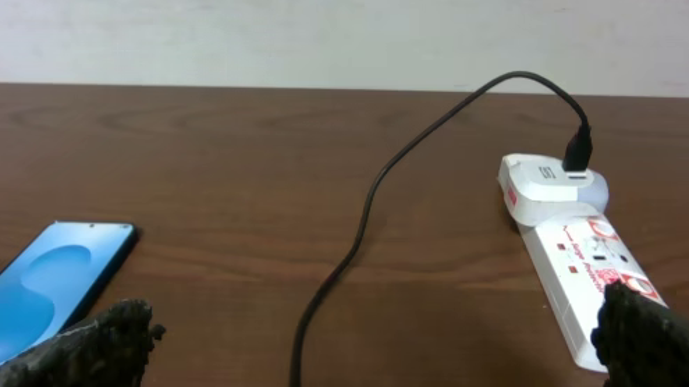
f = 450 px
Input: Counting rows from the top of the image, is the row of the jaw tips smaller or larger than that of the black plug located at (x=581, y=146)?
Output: larger
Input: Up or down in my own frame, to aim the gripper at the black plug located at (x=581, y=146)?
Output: down
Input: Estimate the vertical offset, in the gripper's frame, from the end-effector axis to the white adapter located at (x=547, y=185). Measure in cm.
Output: 7.2 down
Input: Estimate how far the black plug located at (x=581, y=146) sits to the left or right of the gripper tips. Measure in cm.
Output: 15.9 right
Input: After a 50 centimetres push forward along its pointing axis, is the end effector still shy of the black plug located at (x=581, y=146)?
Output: nope
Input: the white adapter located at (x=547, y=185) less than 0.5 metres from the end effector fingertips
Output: yep
